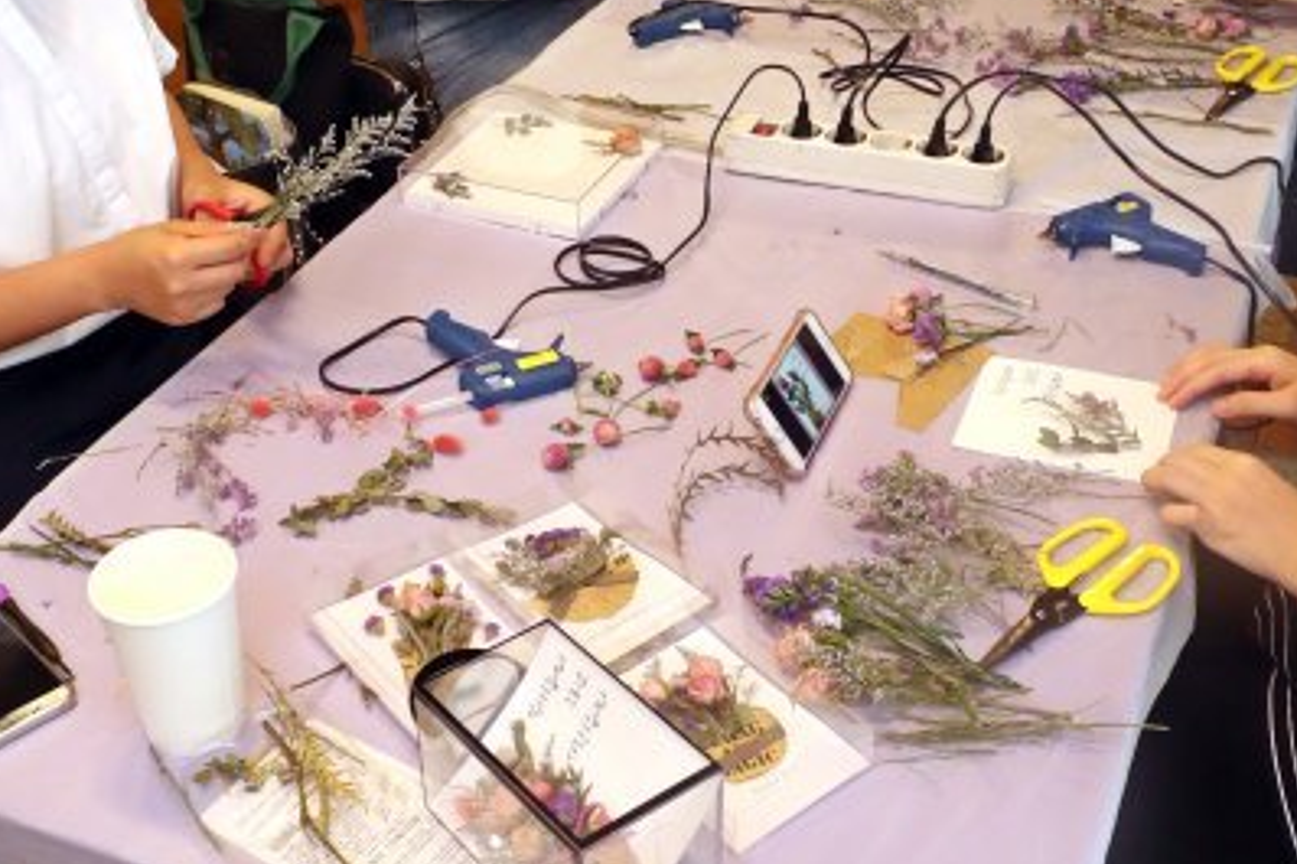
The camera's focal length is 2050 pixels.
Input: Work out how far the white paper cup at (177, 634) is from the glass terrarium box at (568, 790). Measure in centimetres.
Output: 20.8 centimetres
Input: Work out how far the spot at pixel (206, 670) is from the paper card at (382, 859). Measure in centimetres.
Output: 12.6 centimetres
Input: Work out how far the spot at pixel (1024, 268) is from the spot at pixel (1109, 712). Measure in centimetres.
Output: 42.6 centimetres
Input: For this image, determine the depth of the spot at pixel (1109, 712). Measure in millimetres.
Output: 1058 millimetres
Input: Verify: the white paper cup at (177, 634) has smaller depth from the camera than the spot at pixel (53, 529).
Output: yep
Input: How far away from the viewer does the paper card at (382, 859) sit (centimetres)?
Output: 97.9 centimetres
